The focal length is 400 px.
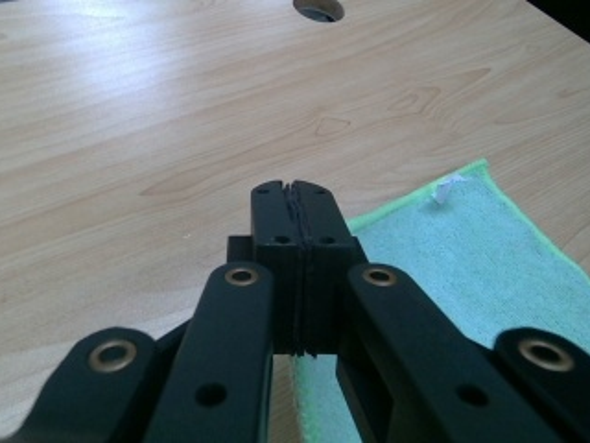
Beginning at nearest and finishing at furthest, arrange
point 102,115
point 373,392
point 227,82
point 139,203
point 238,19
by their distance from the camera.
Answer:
1. point 373,392
2. point 139,203
3. point 102,115
4. point 227,82
5. point 238,19

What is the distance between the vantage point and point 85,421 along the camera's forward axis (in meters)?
0.05

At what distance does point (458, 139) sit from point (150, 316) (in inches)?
9.94

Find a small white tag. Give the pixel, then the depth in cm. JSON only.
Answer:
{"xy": [441, 194], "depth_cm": 27.5}

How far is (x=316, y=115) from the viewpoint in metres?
0.29

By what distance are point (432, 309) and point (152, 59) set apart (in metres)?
0.28

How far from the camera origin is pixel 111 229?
0.682ft

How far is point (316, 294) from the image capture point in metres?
0.09

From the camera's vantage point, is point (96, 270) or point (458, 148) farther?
point (458, 148)

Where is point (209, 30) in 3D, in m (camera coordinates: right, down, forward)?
(-0.070, -0.155, 0.320)

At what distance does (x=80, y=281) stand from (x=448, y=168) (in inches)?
9.68

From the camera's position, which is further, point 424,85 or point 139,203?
point 424,85

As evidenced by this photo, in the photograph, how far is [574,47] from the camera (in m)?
0.43

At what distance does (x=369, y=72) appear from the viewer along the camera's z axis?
334 millimetres

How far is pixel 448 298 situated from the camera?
233 millimetres

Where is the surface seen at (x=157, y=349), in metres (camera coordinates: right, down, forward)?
(-0.022, 0.021, 0.063)

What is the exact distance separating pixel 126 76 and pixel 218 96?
2.60 inches

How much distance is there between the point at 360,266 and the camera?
8.2 cm
